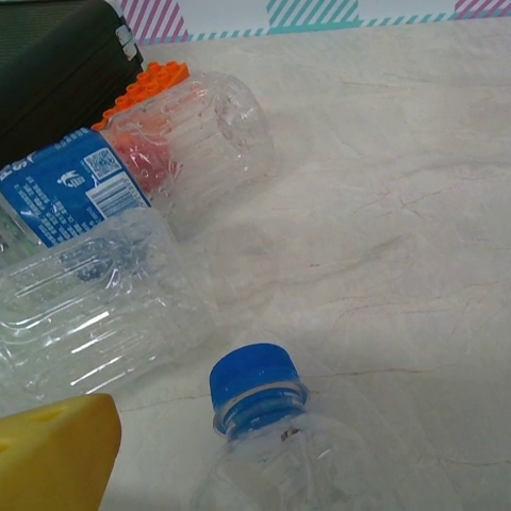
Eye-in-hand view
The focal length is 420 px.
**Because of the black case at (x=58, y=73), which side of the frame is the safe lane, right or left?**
Right.

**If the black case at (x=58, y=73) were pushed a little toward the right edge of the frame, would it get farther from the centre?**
No.

